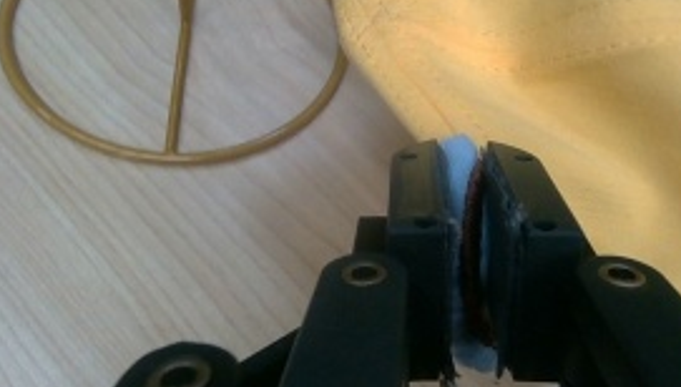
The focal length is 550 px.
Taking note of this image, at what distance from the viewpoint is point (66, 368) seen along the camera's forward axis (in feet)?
0.68

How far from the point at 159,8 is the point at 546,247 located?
261mm

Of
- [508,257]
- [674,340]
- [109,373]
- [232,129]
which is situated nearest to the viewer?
[674,340]

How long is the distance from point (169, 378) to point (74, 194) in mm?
196

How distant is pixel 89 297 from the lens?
22.0cm

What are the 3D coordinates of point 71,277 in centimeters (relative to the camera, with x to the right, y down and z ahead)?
(-10.0, 3.1, 22.1)

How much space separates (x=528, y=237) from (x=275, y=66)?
8.81 inches

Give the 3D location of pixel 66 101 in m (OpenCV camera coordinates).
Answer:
(-0.119, -0.041, 0.253)

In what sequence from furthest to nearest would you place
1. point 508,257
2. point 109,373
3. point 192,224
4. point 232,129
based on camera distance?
1. point 232,129
2. point 192,224
3. point 109,373
4. point 508,257

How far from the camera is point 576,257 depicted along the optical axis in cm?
7.4

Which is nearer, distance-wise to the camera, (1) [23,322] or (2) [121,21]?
(1) [23,322]

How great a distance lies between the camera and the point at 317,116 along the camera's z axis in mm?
269

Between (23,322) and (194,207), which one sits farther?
(194,207)

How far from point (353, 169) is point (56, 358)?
0.14m

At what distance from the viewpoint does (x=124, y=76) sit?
26.3cm

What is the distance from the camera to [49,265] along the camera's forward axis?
222mm

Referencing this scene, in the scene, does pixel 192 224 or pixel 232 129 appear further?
pixel 232 129

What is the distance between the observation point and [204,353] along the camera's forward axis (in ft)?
0.21

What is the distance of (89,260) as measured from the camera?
0.23 m

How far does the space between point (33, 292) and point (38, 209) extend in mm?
34

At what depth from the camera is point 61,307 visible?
0.710 ft

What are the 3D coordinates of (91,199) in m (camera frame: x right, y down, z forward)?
(-0.100, 0.002, 0.236)

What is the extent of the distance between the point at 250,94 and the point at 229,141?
2.8cm
